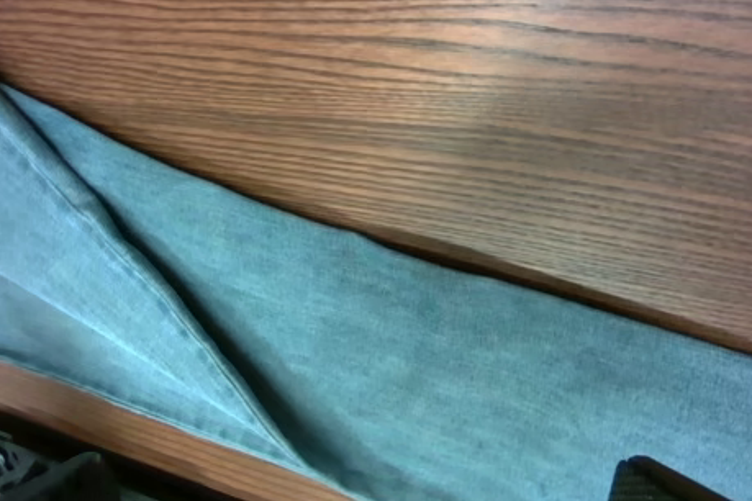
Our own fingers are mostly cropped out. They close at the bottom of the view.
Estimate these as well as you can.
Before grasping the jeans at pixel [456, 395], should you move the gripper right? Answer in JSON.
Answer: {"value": true}
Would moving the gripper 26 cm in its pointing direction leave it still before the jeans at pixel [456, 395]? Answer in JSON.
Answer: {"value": false}
